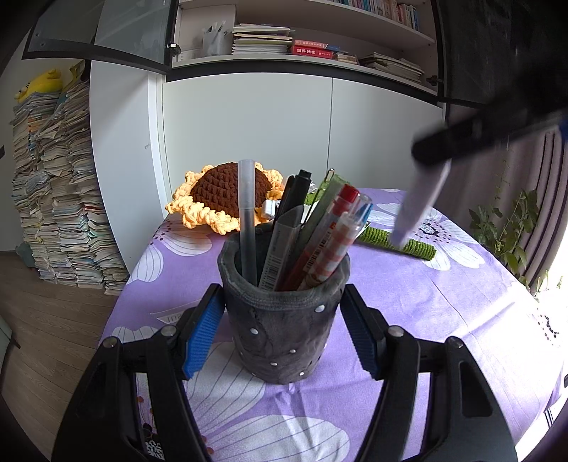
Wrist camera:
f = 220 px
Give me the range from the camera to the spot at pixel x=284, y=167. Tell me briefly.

The spot at pixel x=284, y=167 is at a depth of 66.4 centimeters.

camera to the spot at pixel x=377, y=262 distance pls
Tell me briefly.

The camera is separated from the spot at pixel x=377, y=262 by 26.3 centimeters.

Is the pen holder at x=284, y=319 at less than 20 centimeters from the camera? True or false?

True.

